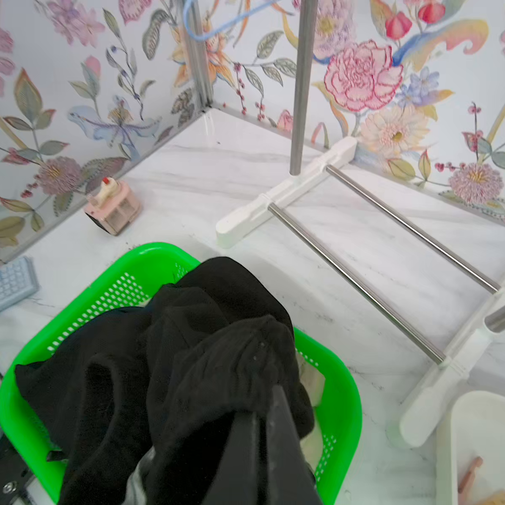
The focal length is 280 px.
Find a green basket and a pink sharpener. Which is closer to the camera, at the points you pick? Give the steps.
Green basket: at (149, 267), depth ≈ 44.2 cm
Pink sharpener: at (113, 207), depth ≈ 52.8 cm
Depths: 44.2 < 52.8
Answer: green basket
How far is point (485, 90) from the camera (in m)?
0.48
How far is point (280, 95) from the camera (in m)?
0.71
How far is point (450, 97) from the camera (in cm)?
51.6
